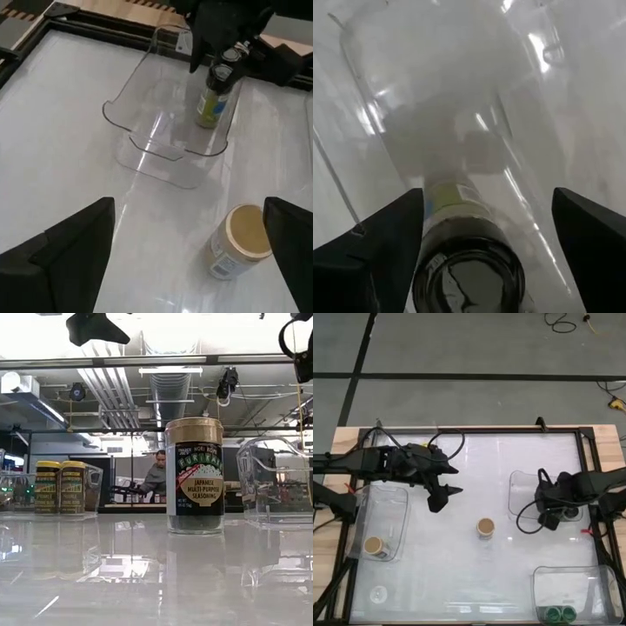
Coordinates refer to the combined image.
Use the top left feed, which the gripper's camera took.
Question: How much more forward travel do the fingers need to be level with the black-lidded jar seen at (212, 99)? (in meters) Tell me briefly.
Answer: Approximately 0.366 metres.

Question: Looking at the gripper, is the black-lidded jar seen at (212, 99) off to its left or its right? Tell me briefly.
Answer: Looks like right.

